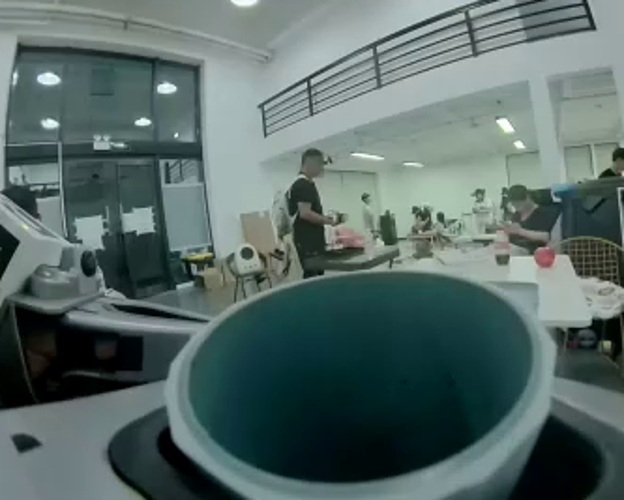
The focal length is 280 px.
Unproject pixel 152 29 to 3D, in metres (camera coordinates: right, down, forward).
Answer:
(-3.124, -3.967, 4.221)

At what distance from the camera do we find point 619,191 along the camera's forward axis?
3.262 ft

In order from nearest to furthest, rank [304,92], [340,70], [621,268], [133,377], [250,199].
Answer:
[133,377], [621,268], [340,70], [304,92], [250,199]

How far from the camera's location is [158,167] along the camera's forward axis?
16.636 feet

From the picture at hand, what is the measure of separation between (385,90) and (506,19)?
76.26 inches

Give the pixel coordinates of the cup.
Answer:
(362, 420)

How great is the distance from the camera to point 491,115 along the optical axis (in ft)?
12.431

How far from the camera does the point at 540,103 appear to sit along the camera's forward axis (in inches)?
87.46

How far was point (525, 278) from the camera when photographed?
0.773m

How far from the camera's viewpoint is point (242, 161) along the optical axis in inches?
234.31

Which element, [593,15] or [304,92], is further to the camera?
[304,92]

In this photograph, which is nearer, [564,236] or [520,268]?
[520,268]

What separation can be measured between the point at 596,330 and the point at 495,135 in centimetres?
507.1

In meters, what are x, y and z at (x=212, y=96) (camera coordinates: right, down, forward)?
(-2.118, -3.082, 5.349)

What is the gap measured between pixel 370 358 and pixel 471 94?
384.3 cm

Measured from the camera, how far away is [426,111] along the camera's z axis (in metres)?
3.575

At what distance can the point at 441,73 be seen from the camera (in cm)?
304.0

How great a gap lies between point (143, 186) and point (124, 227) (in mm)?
806
